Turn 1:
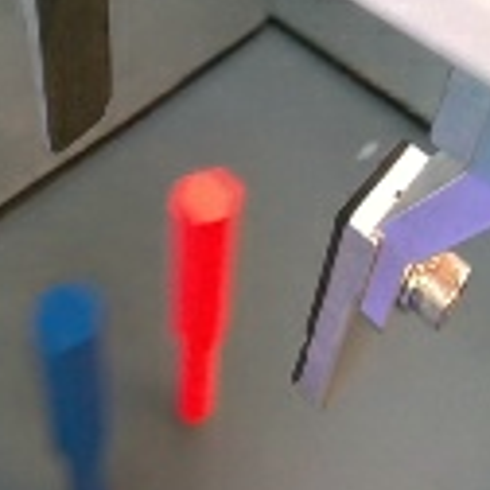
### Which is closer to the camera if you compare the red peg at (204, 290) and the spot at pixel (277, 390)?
red peg at (204, 290)

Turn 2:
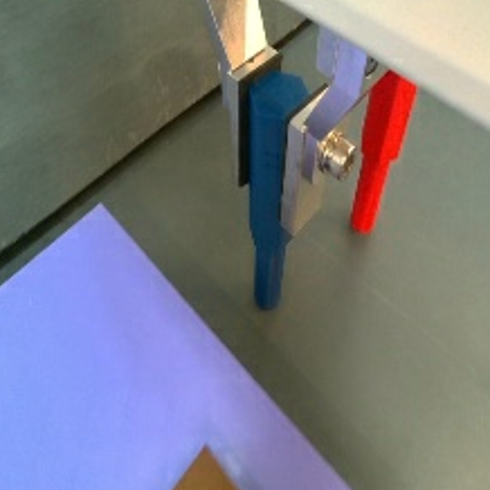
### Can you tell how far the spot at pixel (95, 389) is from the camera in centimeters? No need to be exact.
12

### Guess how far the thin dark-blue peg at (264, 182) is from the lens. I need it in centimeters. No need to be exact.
14

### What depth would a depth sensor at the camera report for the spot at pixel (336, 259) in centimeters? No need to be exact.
21

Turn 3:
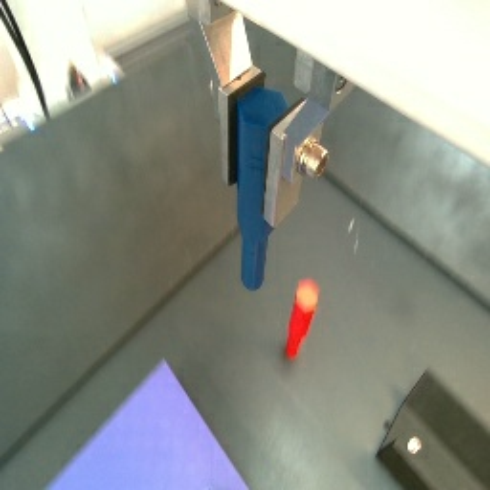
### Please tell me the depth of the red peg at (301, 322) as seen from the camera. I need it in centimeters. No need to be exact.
30

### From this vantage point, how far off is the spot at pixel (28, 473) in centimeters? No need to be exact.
31

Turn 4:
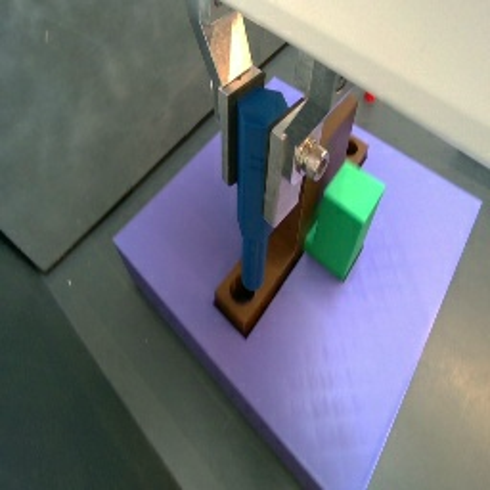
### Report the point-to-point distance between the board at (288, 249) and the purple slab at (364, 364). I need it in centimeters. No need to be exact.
8

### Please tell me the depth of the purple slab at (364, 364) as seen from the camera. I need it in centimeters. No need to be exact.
20

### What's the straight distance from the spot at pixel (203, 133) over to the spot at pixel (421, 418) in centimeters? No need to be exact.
33

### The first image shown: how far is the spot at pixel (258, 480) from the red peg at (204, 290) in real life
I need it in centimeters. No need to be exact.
8

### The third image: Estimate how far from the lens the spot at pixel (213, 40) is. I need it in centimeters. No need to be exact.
12

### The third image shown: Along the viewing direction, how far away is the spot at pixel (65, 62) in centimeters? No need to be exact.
42

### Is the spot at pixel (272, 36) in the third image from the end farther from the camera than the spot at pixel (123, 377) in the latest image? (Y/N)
Y.

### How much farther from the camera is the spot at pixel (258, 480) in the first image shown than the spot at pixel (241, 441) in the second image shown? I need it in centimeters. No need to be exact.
16

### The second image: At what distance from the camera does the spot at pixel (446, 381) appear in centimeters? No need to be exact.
17

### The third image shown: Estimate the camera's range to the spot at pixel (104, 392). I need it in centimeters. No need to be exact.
34

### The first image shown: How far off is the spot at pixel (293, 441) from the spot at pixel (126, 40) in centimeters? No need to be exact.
23

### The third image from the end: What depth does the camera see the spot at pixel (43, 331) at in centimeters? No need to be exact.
13

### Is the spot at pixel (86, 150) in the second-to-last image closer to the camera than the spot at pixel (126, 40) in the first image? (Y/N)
Y.

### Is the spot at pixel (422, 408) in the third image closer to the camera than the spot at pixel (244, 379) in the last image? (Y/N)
N.

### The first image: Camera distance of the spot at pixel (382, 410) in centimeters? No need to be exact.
31

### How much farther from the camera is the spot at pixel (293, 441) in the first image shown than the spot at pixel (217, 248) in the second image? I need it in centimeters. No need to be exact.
7

